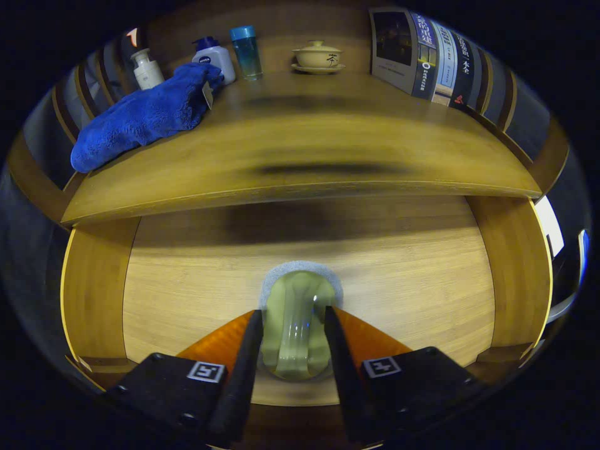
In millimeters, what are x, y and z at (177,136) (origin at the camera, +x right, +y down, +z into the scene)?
(-109, -94, 144)

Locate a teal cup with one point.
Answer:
(247, 52)

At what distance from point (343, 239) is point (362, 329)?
12.9cm

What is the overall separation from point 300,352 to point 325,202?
0.188 metres

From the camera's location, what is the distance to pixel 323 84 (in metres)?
0.205

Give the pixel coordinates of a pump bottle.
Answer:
(145, 68)

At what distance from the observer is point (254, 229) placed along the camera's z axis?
230 mm

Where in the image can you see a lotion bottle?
(215,57)

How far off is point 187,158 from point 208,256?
0.442 ft

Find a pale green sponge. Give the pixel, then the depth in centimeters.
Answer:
(294, 332), 12.8 centimeters

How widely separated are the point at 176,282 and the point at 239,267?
8.2 centimetres

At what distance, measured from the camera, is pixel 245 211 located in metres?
0.243

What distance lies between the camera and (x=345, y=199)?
24.6cm

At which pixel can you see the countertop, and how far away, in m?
[323, 150], 0.118 m

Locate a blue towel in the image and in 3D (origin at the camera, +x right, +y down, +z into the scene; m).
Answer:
(142, 119), at (-0.126, -0.102, 0.105)

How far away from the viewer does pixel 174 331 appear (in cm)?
16.5

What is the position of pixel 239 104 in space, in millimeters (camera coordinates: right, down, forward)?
(-61, -145, 172)

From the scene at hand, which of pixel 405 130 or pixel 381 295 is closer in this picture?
pixel 405 130

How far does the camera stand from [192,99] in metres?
0.123

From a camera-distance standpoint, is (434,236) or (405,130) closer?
(405,130)

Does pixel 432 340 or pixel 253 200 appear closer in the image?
pixel 253 200

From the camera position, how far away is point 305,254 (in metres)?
0.212

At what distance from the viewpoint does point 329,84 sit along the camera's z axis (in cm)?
20.3
